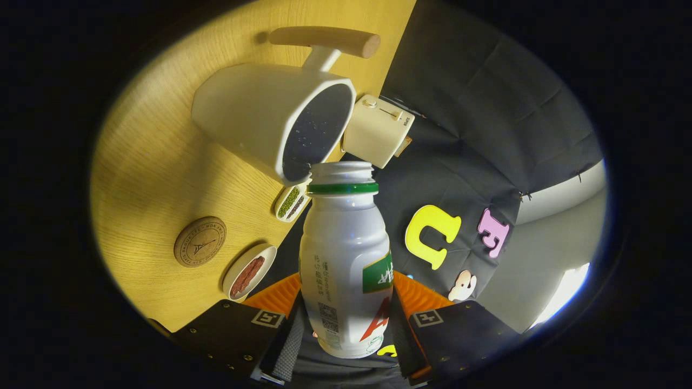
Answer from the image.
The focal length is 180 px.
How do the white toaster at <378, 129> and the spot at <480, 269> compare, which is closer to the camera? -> The white toaster at <378, 129> sits closer.
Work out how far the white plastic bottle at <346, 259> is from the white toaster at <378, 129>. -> Around 36.9 centimetres.
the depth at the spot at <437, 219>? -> Looks like 72.2 centimetres.
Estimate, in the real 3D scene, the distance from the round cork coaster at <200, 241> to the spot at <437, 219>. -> ~81.0 centimetres
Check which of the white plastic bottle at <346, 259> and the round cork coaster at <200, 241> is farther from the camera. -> The round cork coaster, I'd say.
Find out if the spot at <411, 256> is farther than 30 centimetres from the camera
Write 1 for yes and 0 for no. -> 1
